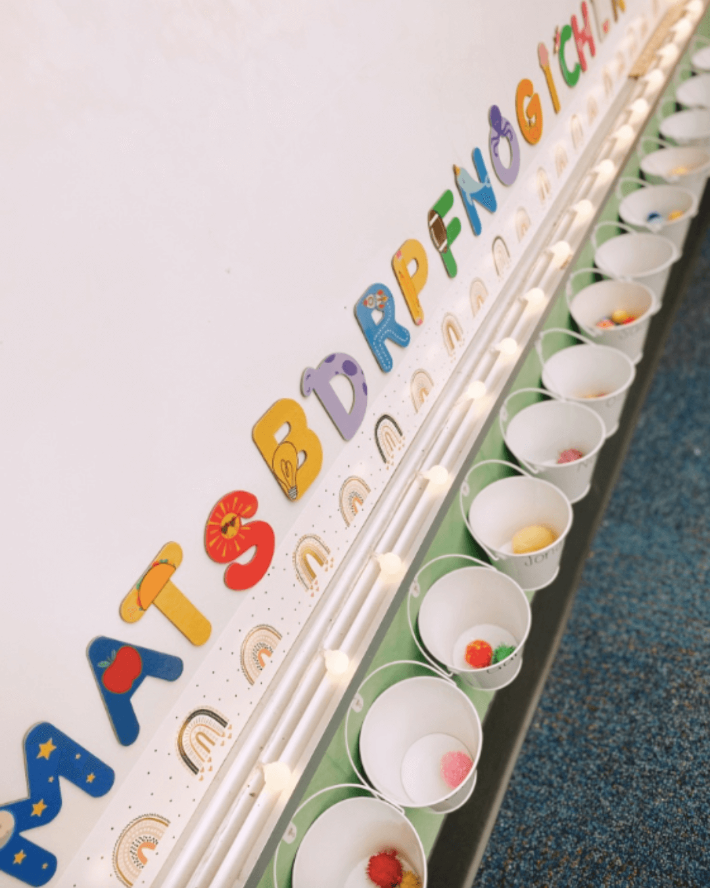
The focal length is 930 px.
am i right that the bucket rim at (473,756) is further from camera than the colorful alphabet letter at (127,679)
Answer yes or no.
Yes.
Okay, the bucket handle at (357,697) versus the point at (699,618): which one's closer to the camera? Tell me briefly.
It's the bucket handle at (357,697).
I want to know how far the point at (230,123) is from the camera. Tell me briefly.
I'd estimate 62.6 centimeters.
